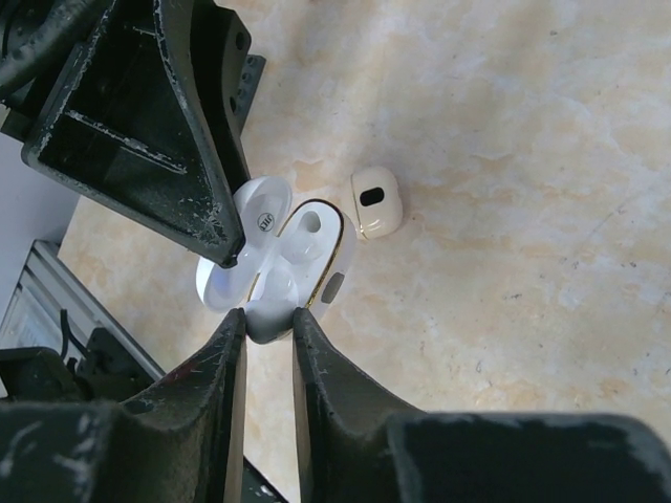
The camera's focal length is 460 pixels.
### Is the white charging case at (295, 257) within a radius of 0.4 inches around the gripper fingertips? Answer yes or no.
no

